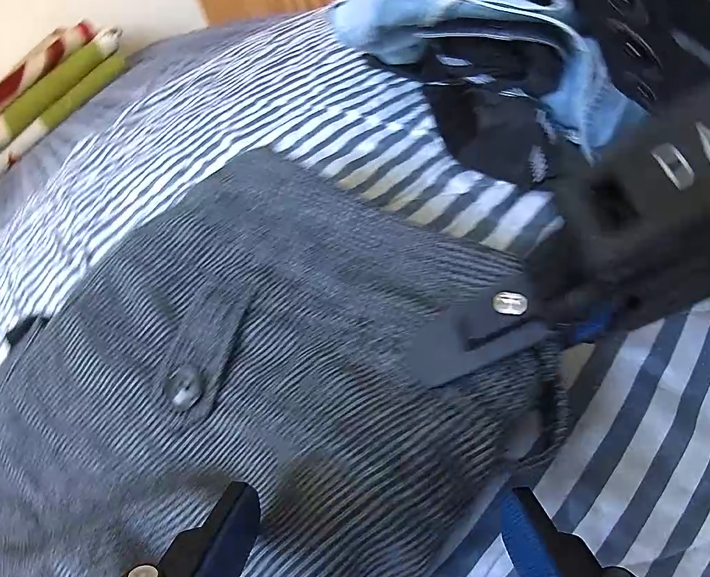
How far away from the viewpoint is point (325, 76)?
1.347 feet

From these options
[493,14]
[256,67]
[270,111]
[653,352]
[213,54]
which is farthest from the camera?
[213,54]

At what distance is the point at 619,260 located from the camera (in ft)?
0.22

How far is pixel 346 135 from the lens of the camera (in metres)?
0.31

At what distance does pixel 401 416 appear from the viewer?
13.6cm

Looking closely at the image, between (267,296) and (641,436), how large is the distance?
16.7cm

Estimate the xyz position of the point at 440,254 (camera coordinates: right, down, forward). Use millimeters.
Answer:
(35, -15, 176)

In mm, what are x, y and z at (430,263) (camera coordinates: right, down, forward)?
(31, -11, 175)

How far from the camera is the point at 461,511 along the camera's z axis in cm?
12.3

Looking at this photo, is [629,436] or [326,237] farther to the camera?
[326,237]

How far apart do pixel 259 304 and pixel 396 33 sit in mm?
240

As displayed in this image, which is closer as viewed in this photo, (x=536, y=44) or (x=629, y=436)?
(x=629, y=436)

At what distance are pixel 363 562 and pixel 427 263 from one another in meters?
0.12

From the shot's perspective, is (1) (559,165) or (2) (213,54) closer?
(1) (559,165)

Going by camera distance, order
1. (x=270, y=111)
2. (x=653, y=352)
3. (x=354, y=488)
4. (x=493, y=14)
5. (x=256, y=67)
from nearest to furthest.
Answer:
1. (x=354, y=488)
2. (x=653, y=352)
3. (x=493, y=14)
4. (x=270, y=111)
5. (x=256, y=67)

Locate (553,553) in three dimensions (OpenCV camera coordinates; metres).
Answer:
(0.040, 0.052, 0.067)

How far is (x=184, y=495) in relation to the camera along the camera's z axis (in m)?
0.14

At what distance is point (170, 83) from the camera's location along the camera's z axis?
63.2 centimetres

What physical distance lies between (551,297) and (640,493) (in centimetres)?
9.4

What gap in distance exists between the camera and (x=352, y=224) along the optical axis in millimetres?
193

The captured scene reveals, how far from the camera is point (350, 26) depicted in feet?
0.97

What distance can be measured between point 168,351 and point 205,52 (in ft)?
2.62

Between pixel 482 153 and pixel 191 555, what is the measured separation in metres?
0.26
